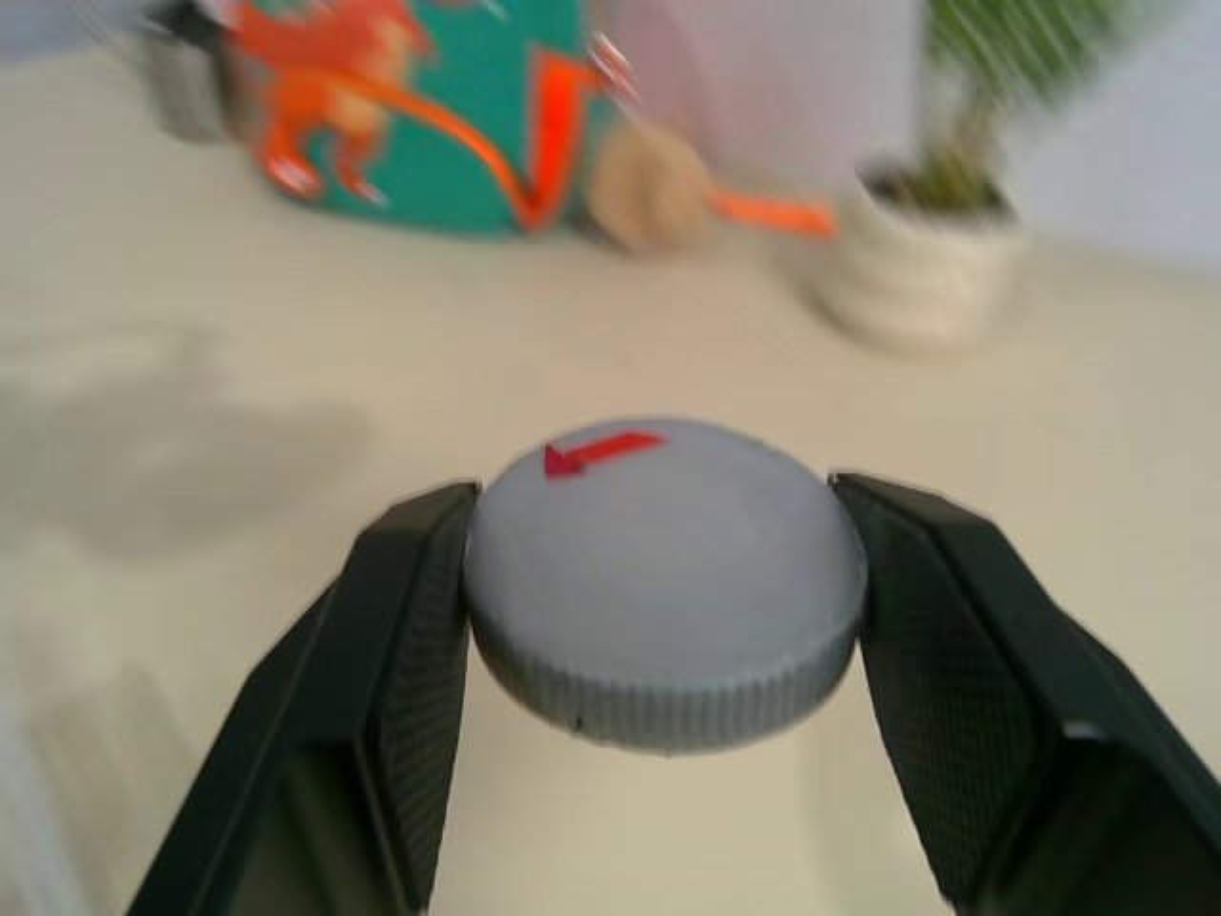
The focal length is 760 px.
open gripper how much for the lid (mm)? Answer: 46 mm wide.
